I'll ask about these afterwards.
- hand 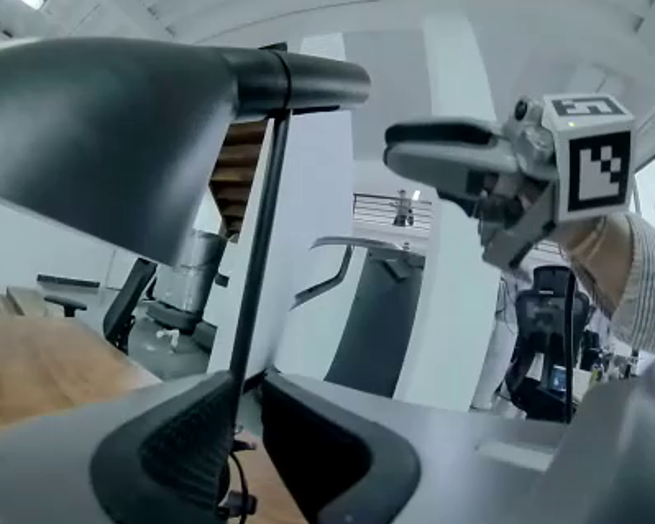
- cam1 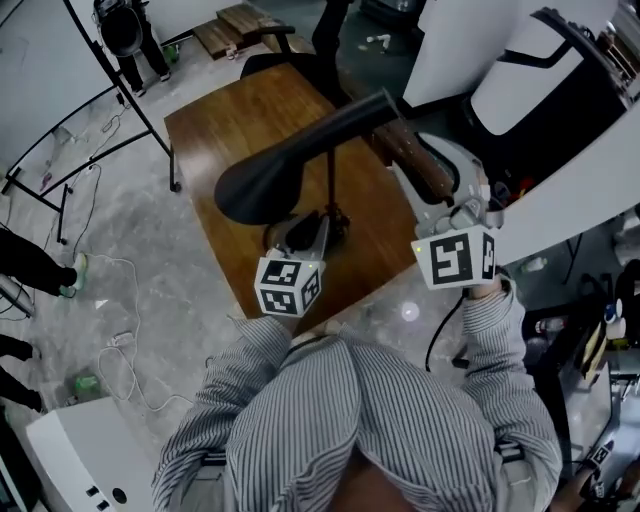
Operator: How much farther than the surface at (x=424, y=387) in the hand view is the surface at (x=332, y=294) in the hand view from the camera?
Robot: Approximately 57 cm.
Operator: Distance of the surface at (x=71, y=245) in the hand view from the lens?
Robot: Maybe 210 cm.
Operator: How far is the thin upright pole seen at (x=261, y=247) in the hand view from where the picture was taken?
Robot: Maybe 15 cm.
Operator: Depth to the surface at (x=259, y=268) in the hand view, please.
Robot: Roughly 15 cm from the viewpoint.
